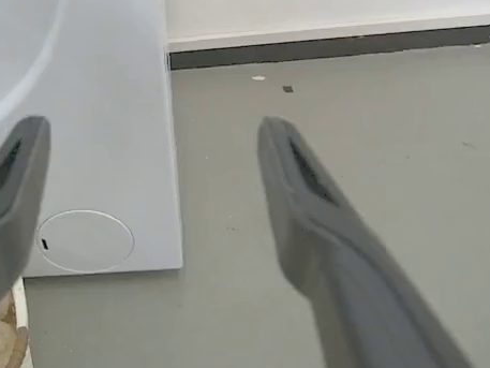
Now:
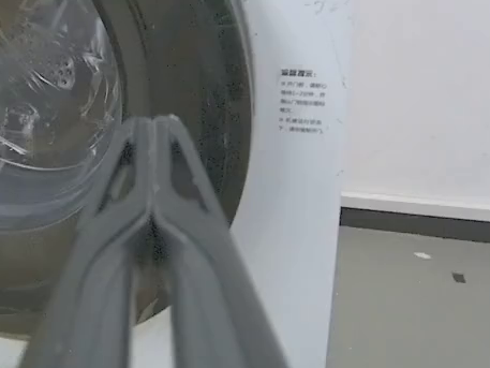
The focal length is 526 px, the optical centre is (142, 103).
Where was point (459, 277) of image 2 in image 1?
[288, 88]
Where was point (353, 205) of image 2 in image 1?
[198, 47]
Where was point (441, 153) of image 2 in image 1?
out of view
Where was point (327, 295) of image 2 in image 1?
[162, 79]
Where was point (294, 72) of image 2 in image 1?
out of view
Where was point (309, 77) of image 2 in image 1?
out of view
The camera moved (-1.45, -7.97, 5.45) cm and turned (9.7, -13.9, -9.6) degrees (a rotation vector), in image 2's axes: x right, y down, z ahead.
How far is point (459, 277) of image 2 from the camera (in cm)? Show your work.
Same point in image 1: (288, 88)
Lens distortion: too large to triangulate
Depth ≈ 82.3 cm
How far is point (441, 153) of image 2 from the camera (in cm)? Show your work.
Same point in image 1: out of view, so can't triangulate
Depth ≈ 85.1 cm
